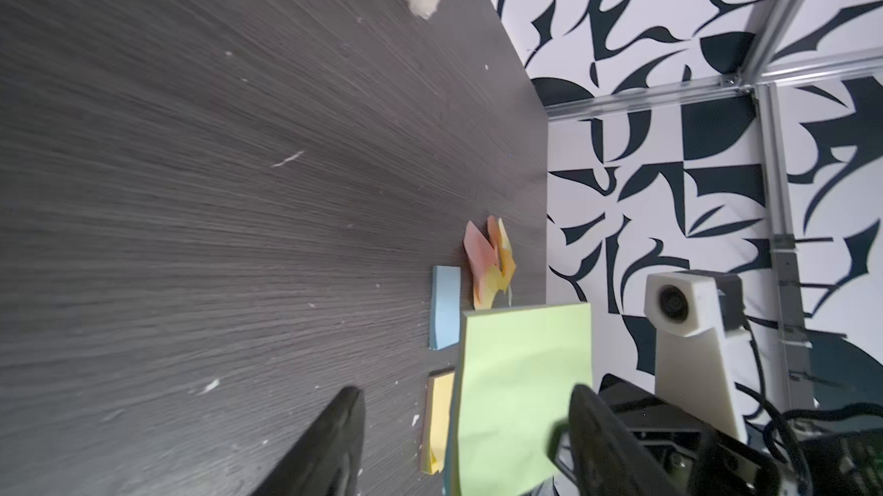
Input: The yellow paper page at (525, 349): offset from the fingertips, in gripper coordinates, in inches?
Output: It's 1.2 in right, 1.2 in down and 1.9 in forward in the gripper's frame.
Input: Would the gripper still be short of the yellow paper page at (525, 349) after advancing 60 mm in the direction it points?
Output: No
